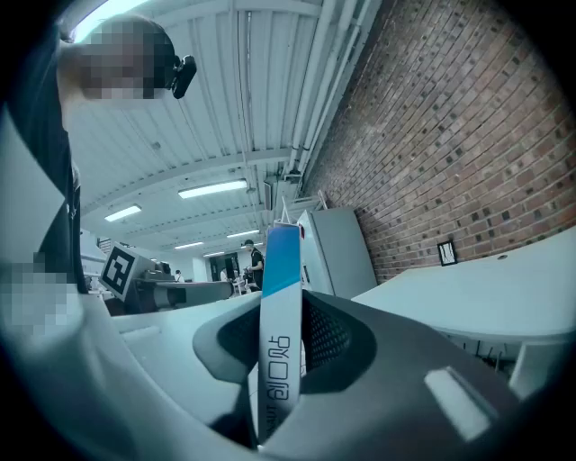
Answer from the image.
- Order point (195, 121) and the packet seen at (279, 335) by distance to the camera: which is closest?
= packet seen at (279, 335)
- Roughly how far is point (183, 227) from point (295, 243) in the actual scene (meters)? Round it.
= 4.6
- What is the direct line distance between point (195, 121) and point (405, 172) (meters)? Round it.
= 2.4
